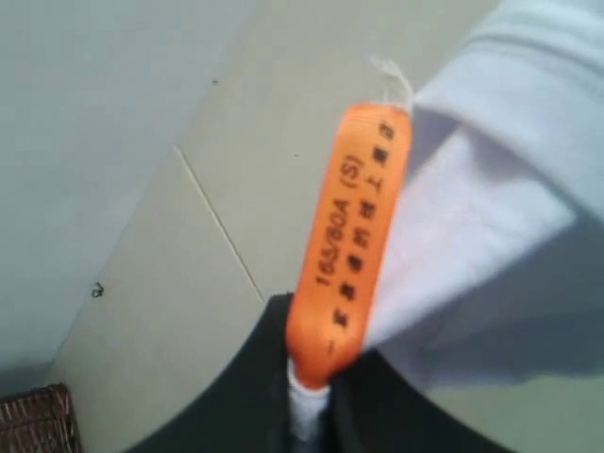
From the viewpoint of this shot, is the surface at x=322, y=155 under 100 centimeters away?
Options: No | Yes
Yes
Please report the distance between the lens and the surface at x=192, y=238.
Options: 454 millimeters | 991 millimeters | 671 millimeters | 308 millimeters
671 millimeters
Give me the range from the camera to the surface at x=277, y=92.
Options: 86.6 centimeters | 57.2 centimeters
57.2 centimeters
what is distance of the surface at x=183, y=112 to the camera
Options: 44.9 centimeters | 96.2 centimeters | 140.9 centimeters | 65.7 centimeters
65.7 centimeters
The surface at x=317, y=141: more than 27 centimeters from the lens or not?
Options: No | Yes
Yes
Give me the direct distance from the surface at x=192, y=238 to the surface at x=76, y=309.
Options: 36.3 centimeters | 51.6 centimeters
36.3 centimeters
